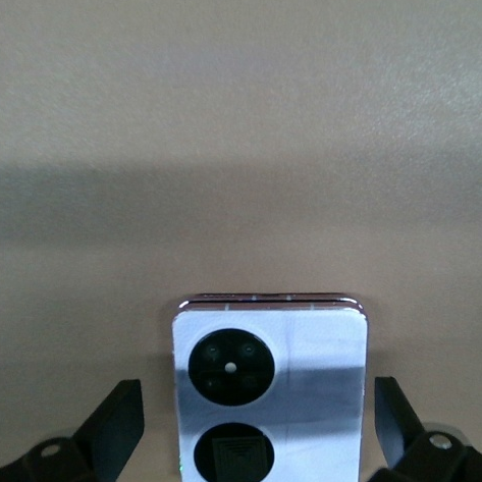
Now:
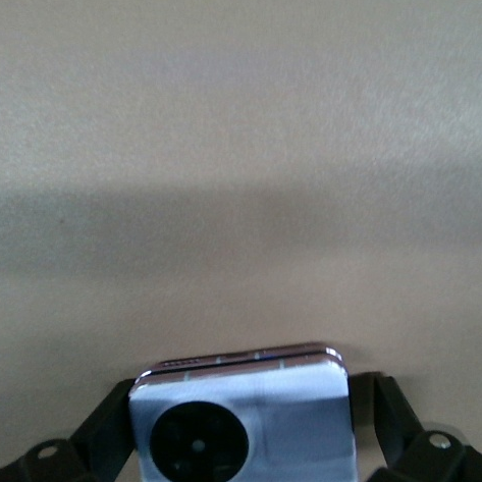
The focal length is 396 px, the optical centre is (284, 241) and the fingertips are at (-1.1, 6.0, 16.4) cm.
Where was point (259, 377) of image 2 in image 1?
[291, 315]
